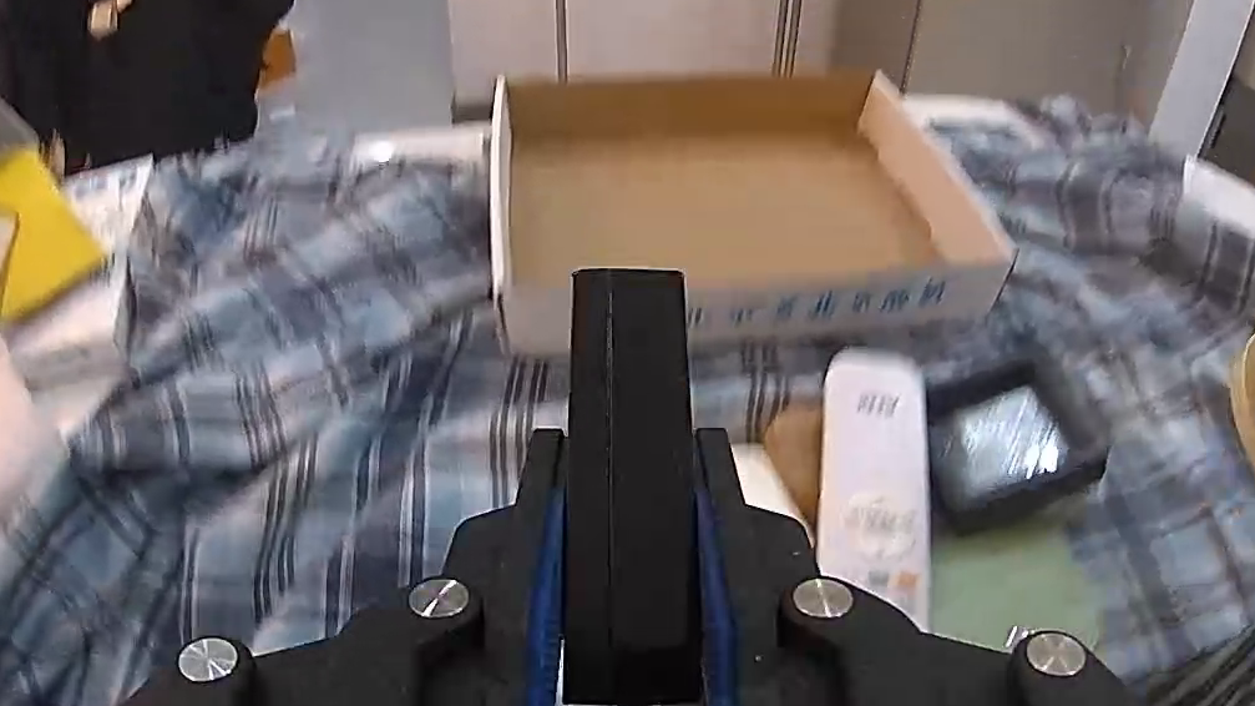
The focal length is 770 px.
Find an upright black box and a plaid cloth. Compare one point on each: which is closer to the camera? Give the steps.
Upright black box: at (629, 472), depth ≈ 10.9 cm
Plaid cloth: at (330, 359), depth ≈ 31.0 cm
Compare the depths: 10.9 < 31.0
Answer: upright black box
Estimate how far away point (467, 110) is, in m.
1.911
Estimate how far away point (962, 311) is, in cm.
34.5
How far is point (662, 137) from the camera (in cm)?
46.5
